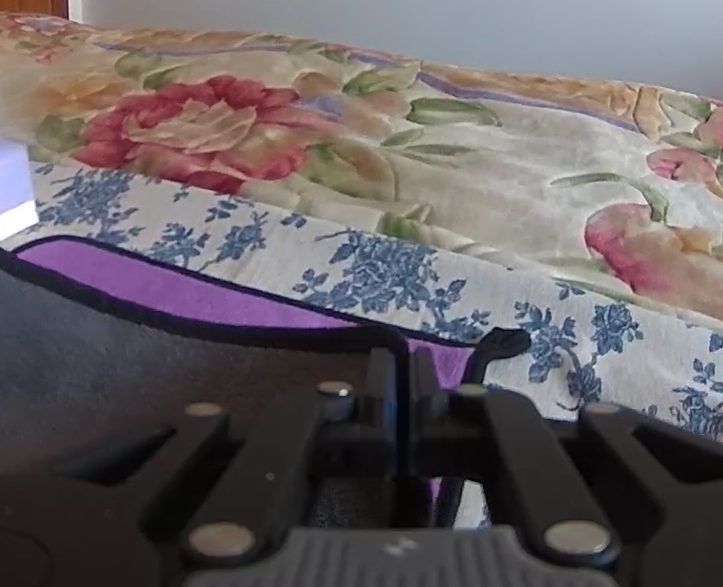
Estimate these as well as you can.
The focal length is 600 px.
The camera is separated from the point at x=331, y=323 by 28.0 cm.
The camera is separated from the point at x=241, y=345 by 17.0 cm.
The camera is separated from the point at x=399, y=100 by 58.7 cm.
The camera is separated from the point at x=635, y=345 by 28.0 cm.
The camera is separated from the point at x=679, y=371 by 26.7 cm.
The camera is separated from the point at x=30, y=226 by 33.5 cm.
